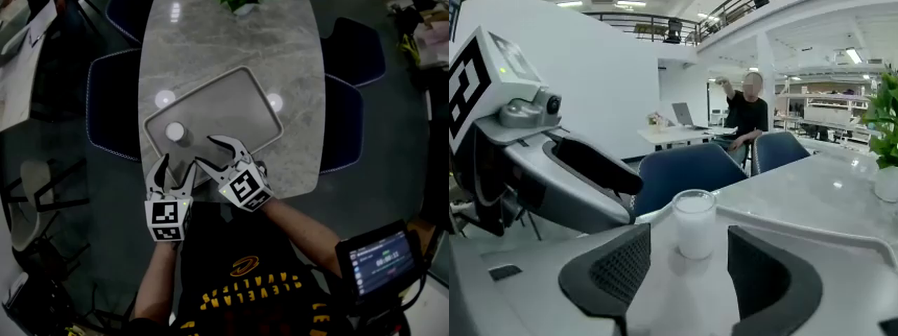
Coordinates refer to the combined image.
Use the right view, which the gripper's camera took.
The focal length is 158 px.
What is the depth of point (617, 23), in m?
3.691
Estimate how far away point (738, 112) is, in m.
1.527
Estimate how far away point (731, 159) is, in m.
0.550
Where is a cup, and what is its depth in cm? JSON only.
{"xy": [695, 219], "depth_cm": 17.4}
